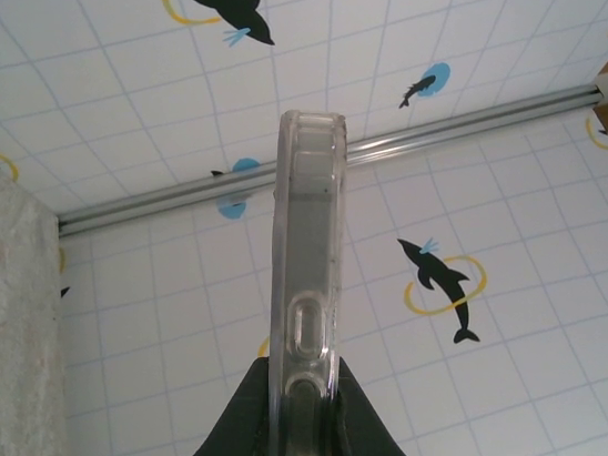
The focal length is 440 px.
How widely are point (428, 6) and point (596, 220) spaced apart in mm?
458

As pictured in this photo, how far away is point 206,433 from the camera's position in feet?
1.98

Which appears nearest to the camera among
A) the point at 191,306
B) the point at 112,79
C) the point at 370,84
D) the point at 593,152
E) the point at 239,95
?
the point at 112,79

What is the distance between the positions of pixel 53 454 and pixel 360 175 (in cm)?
58.9

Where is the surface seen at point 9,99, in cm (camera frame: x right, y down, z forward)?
(-33.2, -14.5, 47.5)

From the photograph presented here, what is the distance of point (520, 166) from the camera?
75.8cm

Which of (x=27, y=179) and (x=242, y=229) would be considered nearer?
(x=27, y=179)

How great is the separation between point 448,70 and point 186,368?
58.6cm

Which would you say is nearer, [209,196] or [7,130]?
[7,130]

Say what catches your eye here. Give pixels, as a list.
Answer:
- clear phone case (306, 239)

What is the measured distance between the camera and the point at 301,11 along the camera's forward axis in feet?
1.58

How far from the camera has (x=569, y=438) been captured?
0.60 metres

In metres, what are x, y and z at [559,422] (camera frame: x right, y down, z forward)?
(0.354, 0.269, 0.605)

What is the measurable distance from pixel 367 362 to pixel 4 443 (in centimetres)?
44.9

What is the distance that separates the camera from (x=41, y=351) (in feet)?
1.73

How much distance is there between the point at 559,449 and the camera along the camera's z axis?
0.59 metres

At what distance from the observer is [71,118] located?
20.71 inches

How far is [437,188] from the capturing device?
74.4 centimetres
